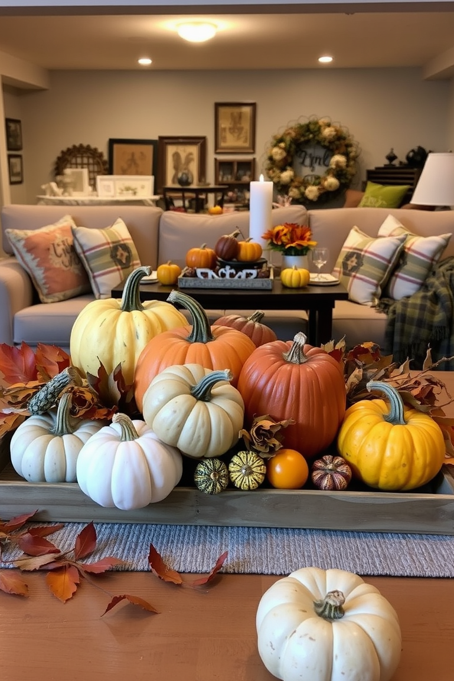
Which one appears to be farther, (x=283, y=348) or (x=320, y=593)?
(x=283, y=348)

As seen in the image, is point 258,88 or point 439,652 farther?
point 258,88

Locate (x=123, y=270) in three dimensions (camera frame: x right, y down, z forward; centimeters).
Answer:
(-56, -37, 358)

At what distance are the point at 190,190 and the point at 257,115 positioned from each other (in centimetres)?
188

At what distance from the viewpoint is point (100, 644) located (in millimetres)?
644

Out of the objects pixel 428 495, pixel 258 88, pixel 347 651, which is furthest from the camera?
pixel 258 88

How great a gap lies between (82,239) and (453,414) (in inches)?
105

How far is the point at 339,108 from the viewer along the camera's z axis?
750cm

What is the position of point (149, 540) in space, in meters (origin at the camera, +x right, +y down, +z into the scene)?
(-0.10, 0.25, 0.83)

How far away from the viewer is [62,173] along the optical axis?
25.7 feet

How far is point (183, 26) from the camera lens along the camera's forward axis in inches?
195

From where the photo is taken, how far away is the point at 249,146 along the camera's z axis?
7.67 metres

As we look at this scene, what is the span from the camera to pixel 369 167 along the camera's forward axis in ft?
24.8

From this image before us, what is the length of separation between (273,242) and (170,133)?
5.12 metres

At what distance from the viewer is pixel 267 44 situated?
6037 millimetres

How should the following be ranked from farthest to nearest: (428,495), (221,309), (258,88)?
(258,88) > (221,309) > (428,495)

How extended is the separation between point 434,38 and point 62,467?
5933 mm

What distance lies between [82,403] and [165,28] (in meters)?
5.12

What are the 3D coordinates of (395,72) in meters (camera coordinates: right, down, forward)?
(1.84, -2.93, 7.38)

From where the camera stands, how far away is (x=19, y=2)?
133 inches

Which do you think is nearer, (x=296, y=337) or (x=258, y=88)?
(x=296, y=337)

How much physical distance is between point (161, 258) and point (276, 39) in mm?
2926

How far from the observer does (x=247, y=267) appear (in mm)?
2985
